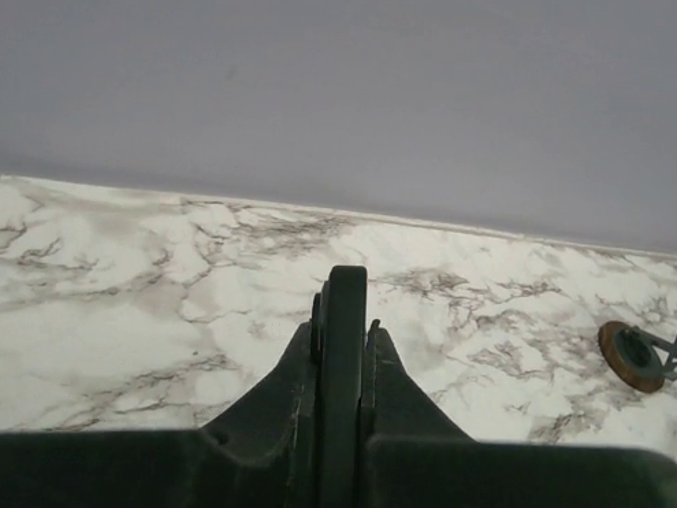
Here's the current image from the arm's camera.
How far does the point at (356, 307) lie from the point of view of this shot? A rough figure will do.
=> 115 millimeters
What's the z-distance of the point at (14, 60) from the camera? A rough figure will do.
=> 382 millimeters
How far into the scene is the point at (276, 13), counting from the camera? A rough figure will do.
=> 394 millimeters
